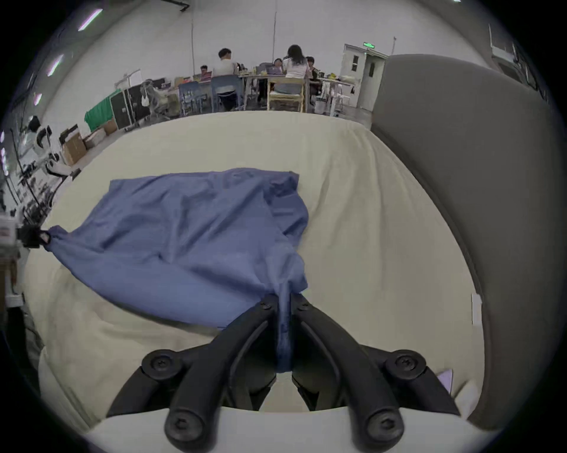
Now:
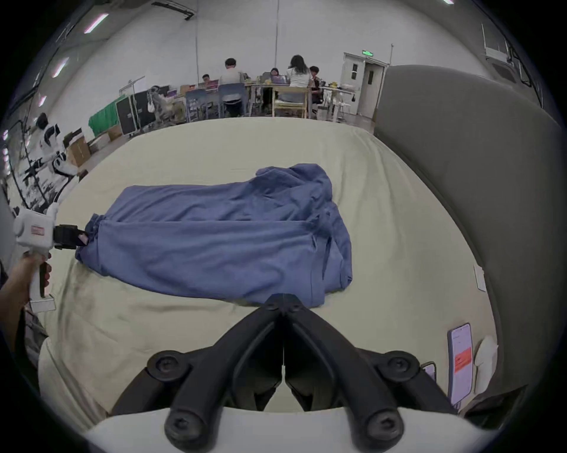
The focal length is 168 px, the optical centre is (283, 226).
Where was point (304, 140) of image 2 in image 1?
[289, 137]
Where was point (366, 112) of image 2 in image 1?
[366, 105]
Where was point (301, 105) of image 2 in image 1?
[298, 97]
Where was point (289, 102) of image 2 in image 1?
[285, 94]
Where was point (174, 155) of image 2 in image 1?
[151, 159]
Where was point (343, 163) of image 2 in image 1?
[328, 166]
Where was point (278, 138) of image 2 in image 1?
[260, 135]
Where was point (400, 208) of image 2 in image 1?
[391, 223]
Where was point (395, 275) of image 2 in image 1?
[371, 316]
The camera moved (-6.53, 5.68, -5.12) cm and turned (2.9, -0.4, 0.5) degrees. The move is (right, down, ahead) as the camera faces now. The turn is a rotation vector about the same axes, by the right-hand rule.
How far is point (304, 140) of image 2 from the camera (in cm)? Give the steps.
Same point in image 1: (289, 137)
Lens distortion: too large to triangulate
Depth by eye ≈ 64.0 cm
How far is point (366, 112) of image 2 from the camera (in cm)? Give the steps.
Same point in image 1: (366, 105)
Lens distortion: too large to triangulate
Depth by eye ≈ 467.2 cm
